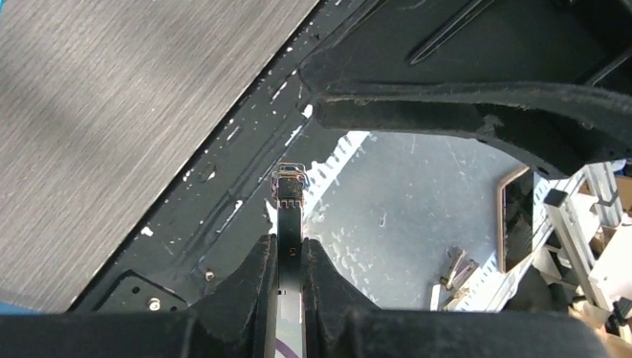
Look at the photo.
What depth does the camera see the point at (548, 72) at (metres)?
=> 0.126 metres
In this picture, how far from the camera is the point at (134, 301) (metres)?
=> 0.329 metres
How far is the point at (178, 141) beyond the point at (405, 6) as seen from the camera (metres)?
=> 0.193 metres
